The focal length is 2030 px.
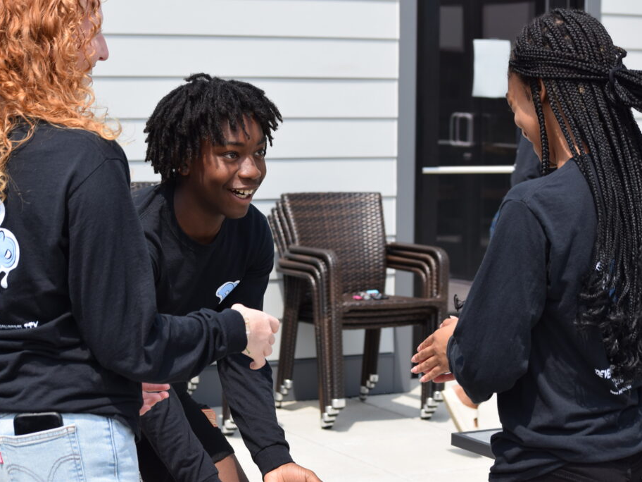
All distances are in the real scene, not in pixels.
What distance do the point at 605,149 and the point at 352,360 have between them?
785 cm

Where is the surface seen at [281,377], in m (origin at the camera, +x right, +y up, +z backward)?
(-0.21, -0.72, -10.75)

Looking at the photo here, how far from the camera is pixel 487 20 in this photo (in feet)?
42.0

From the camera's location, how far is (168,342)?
3.38 meters

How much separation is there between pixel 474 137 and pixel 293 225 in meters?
2.44

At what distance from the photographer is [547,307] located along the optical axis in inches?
140

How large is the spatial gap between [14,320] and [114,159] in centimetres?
31

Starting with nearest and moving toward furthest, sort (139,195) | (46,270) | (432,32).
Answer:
(46,270) → (139,195) → (432,32)

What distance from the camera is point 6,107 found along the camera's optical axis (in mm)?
3389

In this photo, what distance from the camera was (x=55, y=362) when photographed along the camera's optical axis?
3325 mm

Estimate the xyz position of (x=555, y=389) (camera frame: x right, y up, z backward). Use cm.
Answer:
(41, -26, -357)

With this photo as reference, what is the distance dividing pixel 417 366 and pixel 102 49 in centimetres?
86

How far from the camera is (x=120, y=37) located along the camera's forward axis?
34.0 feet

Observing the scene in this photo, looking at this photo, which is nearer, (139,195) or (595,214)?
(595,214)

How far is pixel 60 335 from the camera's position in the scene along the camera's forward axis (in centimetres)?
331

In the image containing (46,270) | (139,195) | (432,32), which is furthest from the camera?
(432,32)

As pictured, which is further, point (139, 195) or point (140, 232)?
point (139, 195)

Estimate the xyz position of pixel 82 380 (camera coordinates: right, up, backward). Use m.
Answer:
(-0.39, -0.23, -3.31)

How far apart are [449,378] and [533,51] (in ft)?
2.45

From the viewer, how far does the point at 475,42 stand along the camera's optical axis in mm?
12734

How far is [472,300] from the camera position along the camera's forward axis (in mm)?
3549

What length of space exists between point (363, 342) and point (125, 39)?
229 cm
